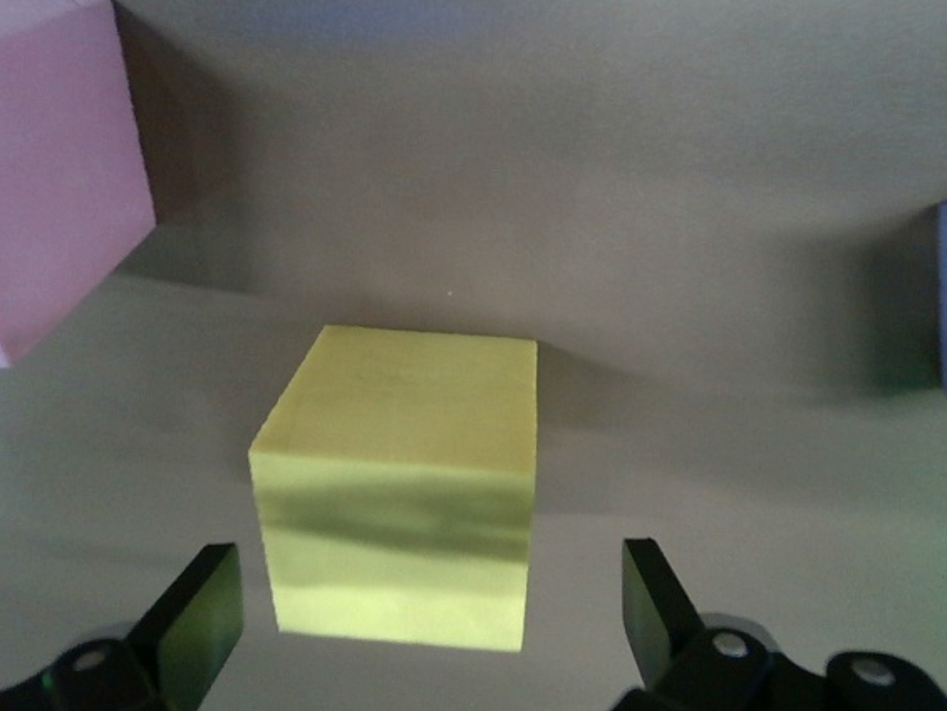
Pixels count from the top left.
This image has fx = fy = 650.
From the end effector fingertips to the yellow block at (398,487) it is 1.3in.
